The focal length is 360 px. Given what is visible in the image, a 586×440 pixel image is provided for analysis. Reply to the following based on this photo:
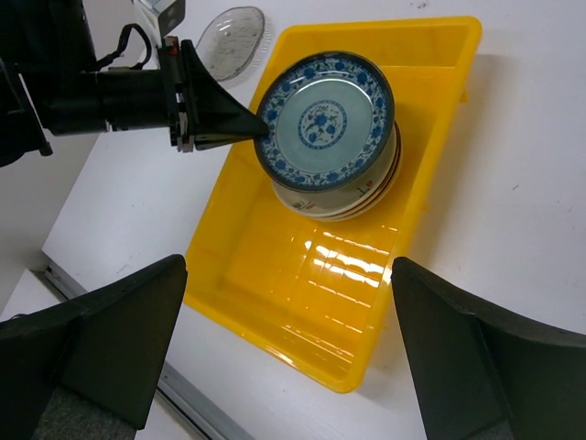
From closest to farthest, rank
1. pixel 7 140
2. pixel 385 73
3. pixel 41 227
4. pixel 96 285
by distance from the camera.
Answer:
pixel 7 140 < pixel 385 73 < pixel 96 285 < pixel 41 227

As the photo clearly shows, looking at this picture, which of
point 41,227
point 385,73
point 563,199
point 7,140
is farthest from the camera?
point 41,227

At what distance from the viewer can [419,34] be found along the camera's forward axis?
0.378 m

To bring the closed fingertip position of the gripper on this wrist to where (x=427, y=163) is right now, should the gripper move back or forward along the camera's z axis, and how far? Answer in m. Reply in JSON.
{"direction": "forward", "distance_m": 0.170}

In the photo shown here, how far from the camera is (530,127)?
0.344m

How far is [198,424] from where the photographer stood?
1.385ft

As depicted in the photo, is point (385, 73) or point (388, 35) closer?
point (388, 35)

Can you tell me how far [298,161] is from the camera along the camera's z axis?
0.378m

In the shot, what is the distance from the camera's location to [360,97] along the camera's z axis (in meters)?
0.364

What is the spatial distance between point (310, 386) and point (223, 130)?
278 mm

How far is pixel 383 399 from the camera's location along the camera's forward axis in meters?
0.334

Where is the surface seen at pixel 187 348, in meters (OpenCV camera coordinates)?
(-0.147, 0.170, 0.462)

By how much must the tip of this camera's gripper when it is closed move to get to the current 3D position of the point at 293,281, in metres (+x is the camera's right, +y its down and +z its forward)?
(-0.003, 0.055, 0.265)

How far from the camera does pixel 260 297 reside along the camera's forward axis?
429mm

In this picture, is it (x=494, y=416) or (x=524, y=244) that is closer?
(x=494, y=416)

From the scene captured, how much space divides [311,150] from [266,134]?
0.053 meters

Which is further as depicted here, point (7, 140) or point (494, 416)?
point (7, 140)

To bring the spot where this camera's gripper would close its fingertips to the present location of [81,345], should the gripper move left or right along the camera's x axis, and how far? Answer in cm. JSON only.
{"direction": "left", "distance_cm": 4.3}

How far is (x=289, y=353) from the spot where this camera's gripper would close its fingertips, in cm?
20.9

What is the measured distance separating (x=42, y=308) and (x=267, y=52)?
0.588 metres

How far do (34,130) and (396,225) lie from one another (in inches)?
13.46

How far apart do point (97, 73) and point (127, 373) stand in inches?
12.10

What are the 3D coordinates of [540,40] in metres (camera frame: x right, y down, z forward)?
(0.245, -0.181, 0.363)

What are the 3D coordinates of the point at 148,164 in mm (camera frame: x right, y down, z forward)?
(-264, -91, 620)

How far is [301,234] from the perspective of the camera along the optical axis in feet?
1.405

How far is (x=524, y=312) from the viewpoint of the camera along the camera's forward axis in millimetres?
302

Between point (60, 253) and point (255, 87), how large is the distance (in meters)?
0.482
